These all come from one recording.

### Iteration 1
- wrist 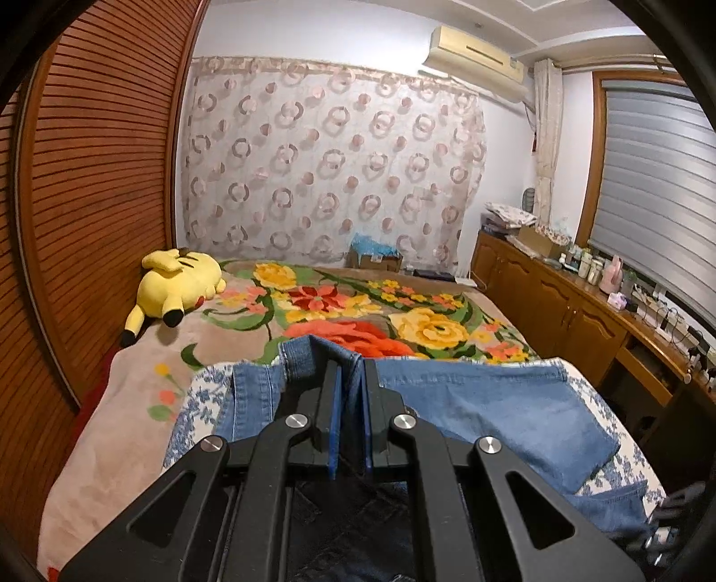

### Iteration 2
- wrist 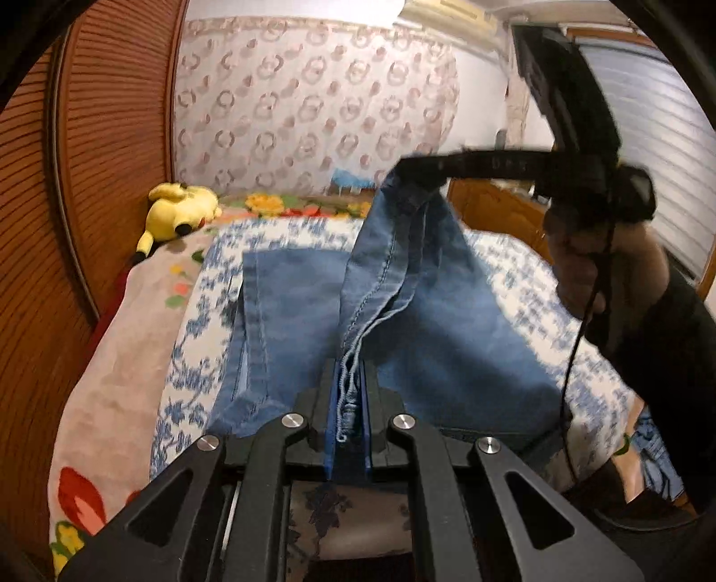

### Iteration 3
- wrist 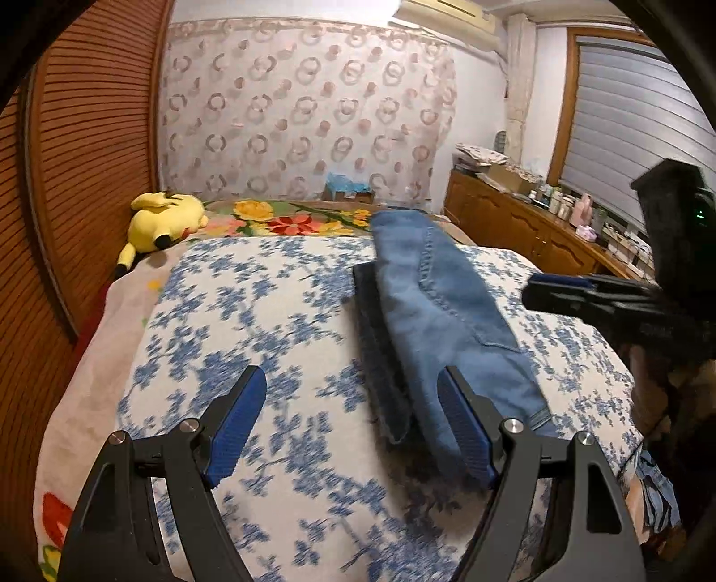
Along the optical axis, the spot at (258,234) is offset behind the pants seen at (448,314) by 0.80 m.
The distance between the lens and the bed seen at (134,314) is 0.52 m.
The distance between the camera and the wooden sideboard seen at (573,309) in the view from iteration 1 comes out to 1.14 m.
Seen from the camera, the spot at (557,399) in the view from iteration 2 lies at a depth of 0.17 m.
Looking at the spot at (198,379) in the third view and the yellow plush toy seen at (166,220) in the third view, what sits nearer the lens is the spot at (198,379) in the third view.
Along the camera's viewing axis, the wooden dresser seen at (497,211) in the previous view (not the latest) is 1.67 m out.
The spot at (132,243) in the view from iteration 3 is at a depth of 0.69 m.
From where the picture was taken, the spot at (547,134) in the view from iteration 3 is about 1.37 m away.
